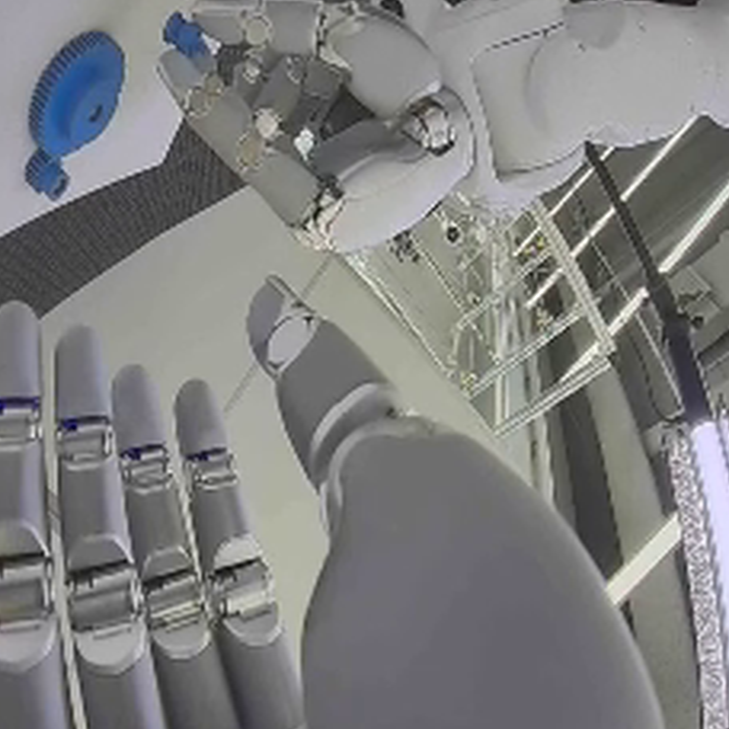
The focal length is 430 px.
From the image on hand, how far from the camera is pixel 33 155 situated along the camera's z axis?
0.683 ft

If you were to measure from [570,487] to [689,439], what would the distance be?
1.883m

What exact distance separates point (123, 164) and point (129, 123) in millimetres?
42

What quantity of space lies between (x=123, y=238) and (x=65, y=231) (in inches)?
4.89

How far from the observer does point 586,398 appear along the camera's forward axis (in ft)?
8.515

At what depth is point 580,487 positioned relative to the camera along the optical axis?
2199 mm

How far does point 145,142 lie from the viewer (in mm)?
330

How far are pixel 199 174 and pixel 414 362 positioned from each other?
0.806 metres

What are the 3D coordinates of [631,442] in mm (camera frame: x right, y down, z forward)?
(1485, 277, 2146)

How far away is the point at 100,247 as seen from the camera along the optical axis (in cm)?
38.8

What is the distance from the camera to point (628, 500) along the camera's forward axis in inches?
77.12

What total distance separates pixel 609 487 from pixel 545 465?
0.368 m

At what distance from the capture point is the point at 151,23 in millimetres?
229

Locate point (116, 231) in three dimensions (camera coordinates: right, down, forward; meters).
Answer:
(-0.249, -0.121, 0.401)

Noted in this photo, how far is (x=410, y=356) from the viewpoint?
3.993 feet

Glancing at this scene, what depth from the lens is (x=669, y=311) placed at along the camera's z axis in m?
0.632

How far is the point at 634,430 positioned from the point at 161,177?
250.3 centimetres

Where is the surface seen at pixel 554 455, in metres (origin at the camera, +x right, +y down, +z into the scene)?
(1.111, 0.384, 2.370)
